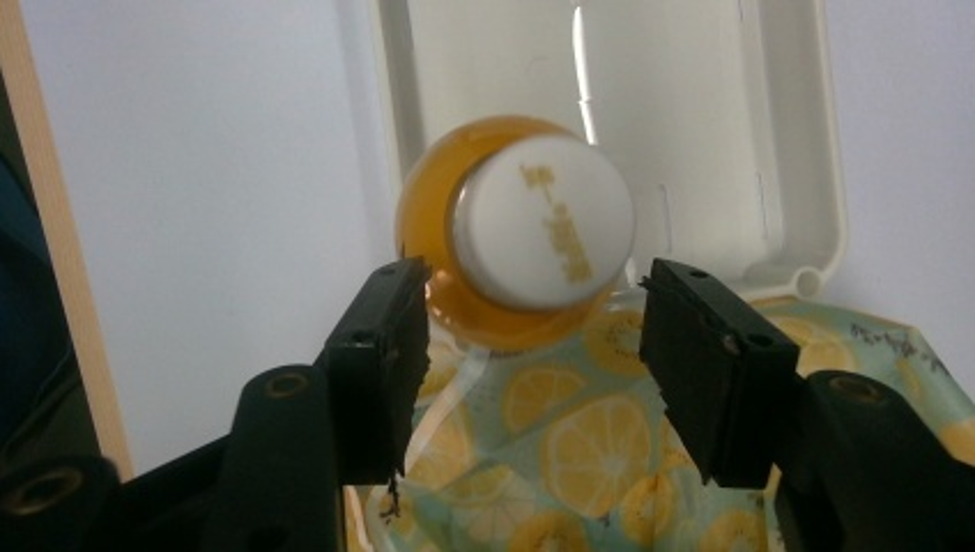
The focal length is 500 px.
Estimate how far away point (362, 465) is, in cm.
7.9
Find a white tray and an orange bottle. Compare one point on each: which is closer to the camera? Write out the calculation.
White tray: at (709, 70), depth ≈ 25.9 cm
Orange bottle: at (516, 219), depth ≈ 12.8 cm
Depths: 12.8 < 25.9
Closer: orange bottle
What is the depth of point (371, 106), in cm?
24.3
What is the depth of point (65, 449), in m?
0.295
